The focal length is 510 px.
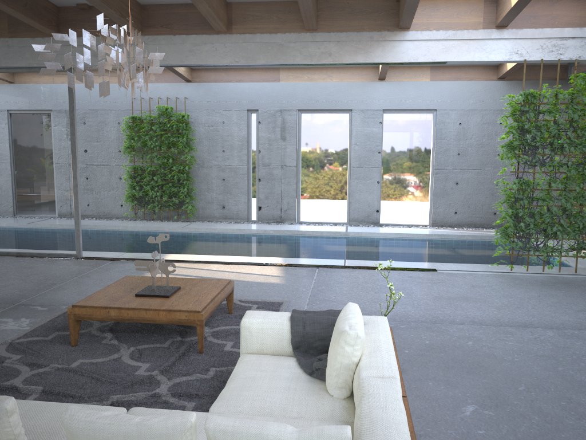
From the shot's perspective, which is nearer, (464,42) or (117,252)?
(464,42)

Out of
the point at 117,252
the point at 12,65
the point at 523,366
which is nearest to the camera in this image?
the point at 523,366

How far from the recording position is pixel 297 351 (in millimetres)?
3210

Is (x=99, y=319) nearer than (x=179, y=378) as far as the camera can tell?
No

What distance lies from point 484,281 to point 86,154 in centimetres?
915

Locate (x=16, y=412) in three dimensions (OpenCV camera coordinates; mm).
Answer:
(-1032, 720, 1897)

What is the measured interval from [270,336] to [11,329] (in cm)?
267

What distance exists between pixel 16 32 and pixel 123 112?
4377 mm

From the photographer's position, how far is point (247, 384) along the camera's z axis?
2792 mm

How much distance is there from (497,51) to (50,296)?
6025 millimetres

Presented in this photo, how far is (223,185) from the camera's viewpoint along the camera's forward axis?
11346mm

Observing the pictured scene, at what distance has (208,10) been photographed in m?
5.90

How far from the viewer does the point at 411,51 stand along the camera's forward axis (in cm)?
647

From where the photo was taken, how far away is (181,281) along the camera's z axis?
4.84 m

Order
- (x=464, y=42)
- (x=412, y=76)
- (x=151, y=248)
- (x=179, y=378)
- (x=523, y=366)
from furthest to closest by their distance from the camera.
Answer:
(x=412, y=76) → (x=151, y=248) → (x=464, y=42) → (x=523, y=366) → (x=179, y=378)

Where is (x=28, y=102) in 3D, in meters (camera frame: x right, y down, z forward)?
(-3.81, -1.69, 7.30)

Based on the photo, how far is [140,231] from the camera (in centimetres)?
1049

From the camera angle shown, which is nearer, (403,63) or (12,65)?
(403,63)

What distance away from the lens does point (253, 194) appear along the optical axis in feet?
37.3

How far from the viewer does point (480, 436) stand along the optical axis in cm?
285

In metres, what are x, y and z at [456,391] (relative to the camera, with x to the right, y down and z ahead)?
(1.09, 1.14, 3.39)

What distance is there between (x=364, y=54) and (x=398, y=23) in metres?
0.55

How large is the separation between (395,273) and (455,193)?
4750mm
